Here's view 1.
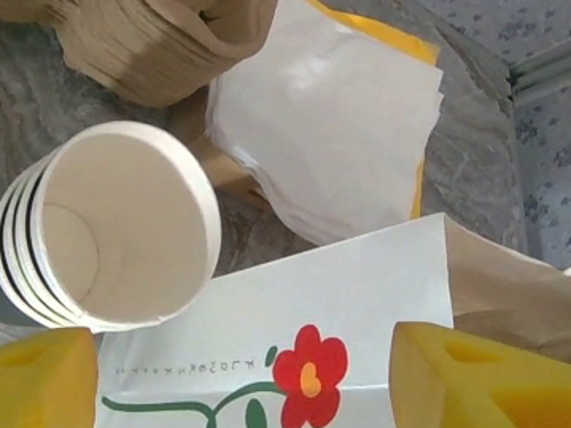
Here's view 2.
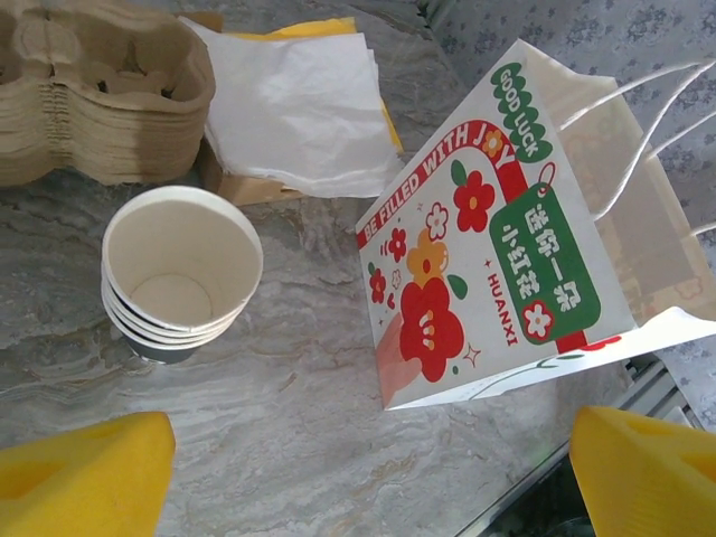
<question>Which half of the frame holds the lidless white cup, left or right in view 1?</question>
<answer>Left.</answer>
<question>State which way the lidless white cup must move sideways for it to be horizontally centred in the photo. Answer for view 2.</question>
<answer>Right.</answer>
